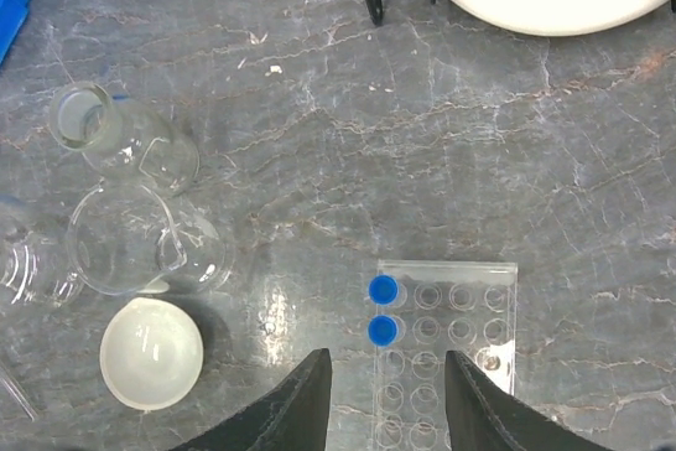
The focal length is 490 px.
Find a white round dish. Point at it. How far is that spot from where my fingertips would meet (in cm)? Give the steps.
Where the fingertips would meet: at (387, 361), depth ≈ 14.9 cm
White round dish: at (152, 345), depth ≈ 29.3 cm
Forward = object depth − fingertip depth = 29.3 − 14.9 = 14.4 cm
Right of the fingertips ≈ -14.5 cm
Down from the fingertips ≈ 1.1 cm
Straight-line distance = √(forward² + right² + down²) = √(14.4² + (-14.5)² + 1.1²) = 20.5 cm
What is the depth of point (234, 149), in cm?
30.9
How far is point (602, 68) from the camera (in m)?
0.29
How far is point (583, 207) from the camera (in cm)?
28.8
